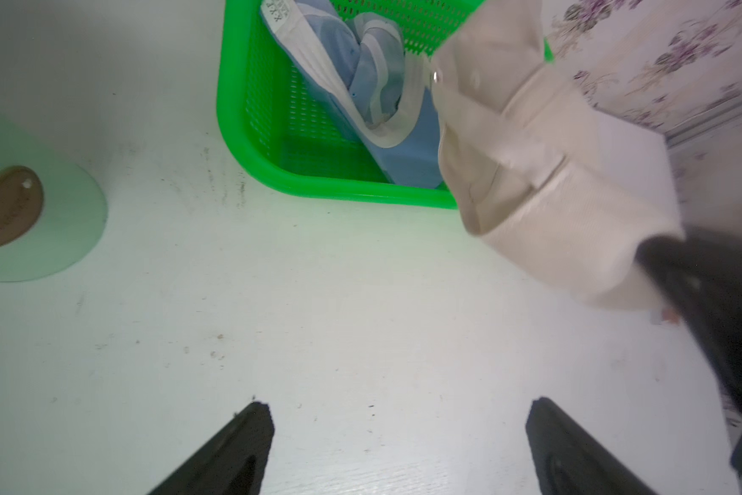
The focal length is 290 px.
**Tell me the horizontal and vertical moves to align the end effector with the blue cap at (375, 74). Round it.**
Left: 3 centimeters; up: 11 centimeters.

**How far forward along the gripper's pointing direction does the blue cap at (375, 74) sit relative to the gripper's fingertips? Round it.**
Roughly 28 centimeters.

